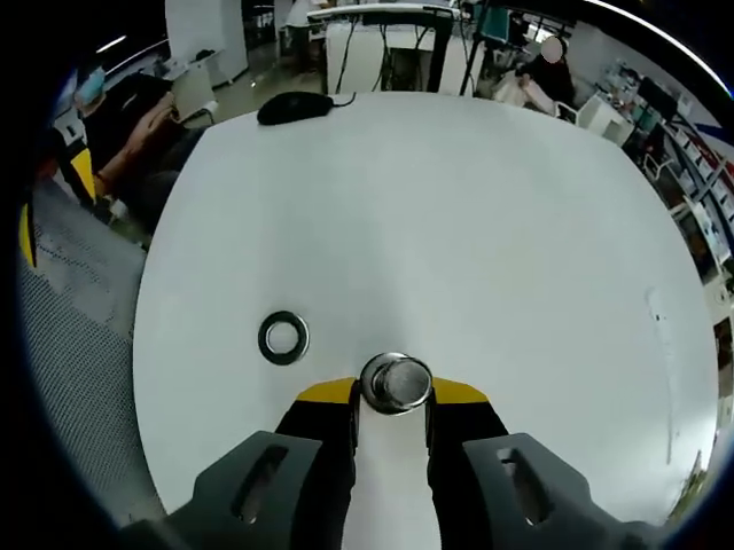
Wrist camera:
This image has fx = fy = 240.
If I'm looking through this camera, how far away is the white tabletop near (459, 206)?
Estimated at 8.3 in.

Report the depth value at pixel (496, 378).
It's about 5.5 in away.

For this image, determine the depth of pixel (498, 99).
59.5 in, roughly.

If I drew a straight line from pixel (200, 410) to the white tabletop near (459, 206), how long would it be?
It's about 10.8 in.

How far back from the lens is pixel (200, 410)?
Depth: 4.5 in.

